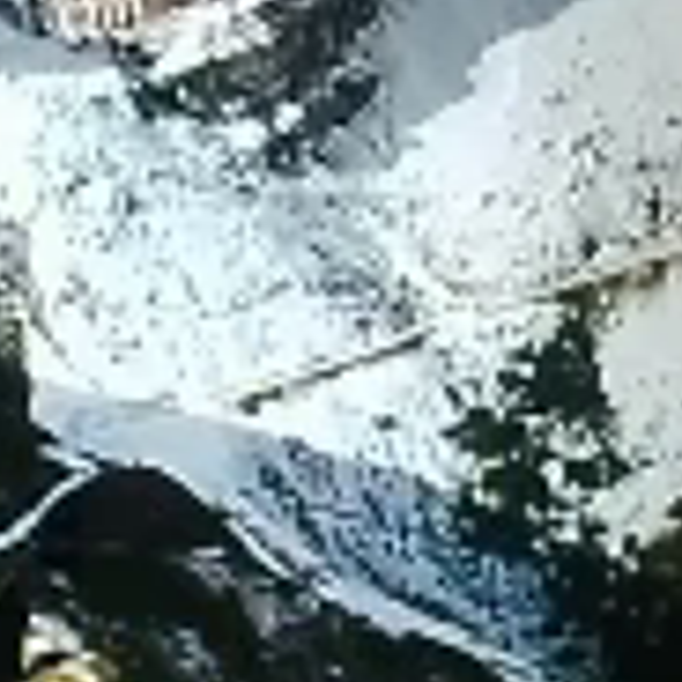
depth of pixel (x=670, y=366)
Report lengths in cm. 47 cm.
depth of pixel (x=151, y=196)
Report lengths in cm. 45 cm.
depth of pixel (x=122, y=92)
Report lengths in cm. 44 cm.
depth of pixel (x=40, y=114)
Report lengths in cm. 44 cm.
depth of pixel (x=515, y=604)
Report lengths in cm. 46 cm.
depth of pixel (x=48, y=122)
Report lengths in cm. 44 cm.
